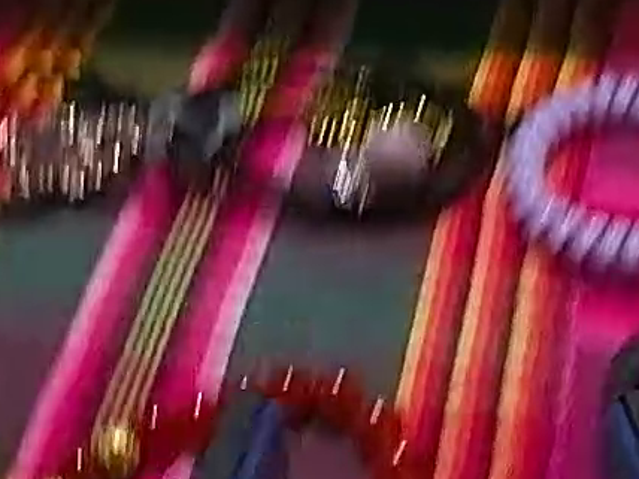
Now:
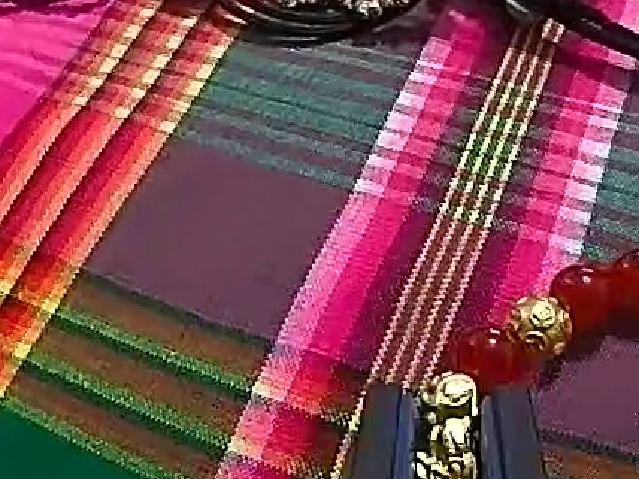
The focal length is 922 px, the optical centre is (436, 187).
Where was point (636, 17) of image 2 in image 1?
[290, 156]
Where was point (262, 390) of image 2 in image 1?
out of view
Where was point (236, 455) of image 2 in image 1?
out of view
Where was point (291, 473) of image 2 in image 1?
out of view
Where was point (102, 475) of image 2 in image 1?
out of view
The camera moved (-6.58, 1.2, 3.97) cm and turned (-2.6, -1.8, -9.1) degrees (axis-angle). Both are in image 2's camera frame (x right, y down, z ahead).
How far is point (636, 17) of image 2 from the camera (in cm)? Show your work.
In image 1: (290, 156)
Lens distortion: small
Corrected for the turn = (290, 156) rotated by (2.6, 1.8, 9.1) degrees = (329, 94)
Disparity in x = 329 - 636 = -307 px
Pixels from centre = 329 - 436 = -107 px
Depth = (focal length · move right - pixels from centre · move ahead) / disparity = (922 · (-6.58) - (-107) · 3.97) / (-307) = (-6066.76 - (-424.79)) / (-307) = -5641.97 / (-307) = 18.4 cm
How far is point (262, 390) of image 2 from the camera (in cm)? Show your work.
In image 1: out of view, so can't triangulate
Estimated depth ≈ 13.3 cm
